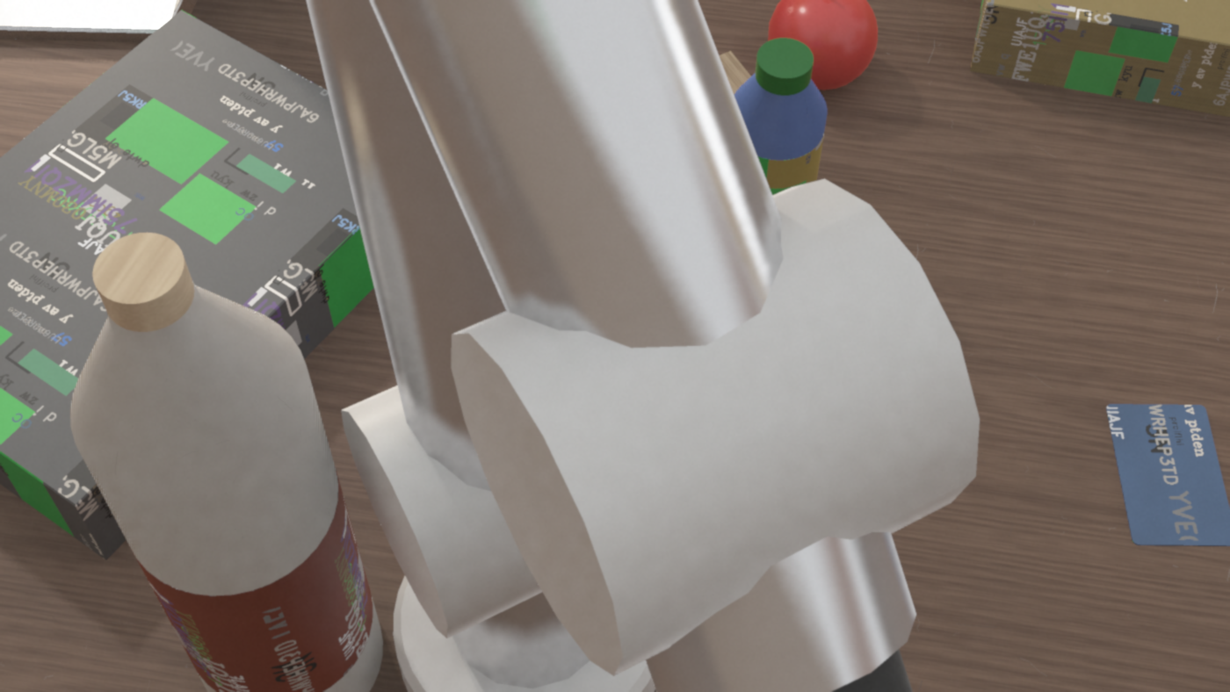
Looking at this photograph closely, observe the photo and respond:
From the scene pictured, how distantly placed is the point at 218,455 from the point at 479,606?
0.116 meters

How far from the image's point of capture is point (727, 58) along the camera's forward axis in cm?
95.4

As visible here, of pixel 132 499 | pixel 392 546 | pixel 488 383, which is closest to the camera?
pixel 488 383

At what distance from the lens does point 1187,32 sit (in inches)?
37.35

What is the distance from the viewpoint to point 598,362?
38.8cm

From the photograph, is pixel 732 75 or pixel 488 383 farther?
pixel 732 75

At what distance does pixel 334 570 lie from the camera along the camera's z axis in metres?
0.670

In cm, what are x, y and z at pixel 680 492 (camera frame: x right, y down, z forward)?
(1.6, 3.5, 38.2)

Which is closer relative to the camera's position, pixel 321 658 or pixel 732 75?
pixel 321 658

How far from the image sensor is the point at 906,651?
78.4cm

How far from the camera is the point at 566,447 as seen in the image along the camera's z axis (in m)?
0.376

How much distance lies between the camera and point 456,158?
1.290 ft

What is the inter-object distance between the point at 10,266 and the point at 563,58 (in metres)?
0.570

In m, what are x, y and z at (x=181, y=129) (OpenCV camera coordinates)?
(-0.247, -0.123, 0.905)

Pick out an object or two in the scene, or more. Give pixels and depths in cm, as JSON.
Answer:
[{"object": "card", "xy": [1169, 475], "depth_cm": 84.0}]

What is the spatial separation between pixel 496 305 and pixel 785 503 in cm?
15.0

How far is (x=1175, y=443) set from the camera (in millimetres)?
852

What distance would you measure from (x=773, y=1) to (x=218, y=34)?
0.358 m
